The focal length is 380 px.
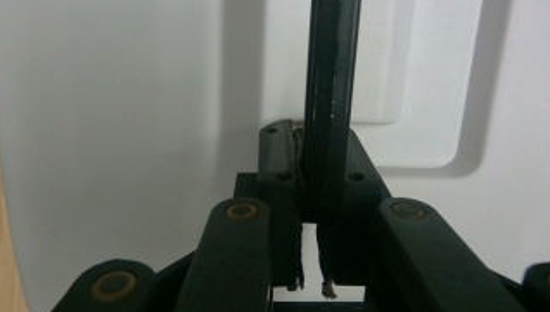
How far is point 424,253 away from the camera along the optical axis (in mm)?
65

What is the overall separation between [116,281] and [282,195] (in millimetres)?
37

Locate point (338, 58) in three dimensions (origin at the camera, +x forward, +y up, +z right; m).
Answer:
(0.075, 0.020, 0.013)

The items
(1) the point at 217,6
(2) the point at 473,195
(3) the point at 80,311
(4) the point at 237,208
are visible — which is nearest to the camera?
(3) the point at 80,311

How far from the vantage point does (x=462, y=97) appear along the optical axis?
0.558ft

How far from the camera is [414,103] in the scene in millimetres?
170

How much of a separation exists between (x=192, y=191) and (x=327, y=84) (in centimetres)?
11.8

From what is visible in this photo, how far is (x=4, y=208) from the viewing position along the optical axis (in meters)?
0.260

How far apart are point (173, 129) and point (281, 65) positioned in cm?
5.7

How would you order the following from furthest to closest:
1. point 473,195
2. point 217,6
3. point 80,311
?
point 473,195 → point 217,6 → point 80,311

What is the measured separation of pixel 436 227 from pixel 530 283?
0.016 m

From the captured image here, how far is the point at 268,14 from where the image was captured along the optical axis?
0.157 meters

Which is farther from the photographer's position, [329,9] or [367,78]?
[367,78]

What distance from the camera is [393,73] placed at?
6.53 inches

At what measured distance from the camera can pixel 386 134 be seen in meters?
0.173

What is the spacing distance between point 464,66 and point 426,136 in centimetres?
3.4

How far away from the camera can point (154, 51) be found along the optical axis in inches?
6.33

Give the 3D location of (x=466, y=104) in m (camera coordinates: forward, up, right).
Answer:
(0.171, 0.023, 0.087)

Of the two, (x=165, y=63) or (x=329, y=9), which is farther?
(x=165, y=63)

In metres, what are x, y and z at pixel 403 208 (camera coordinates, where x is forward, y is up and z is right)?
(0.078, -0.011, 0.026)

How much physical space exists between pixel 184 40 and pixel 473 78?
5.07 inches

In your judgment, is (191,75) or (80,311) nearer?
(80,311)

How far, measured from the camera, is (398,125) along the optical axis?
0.566 ft
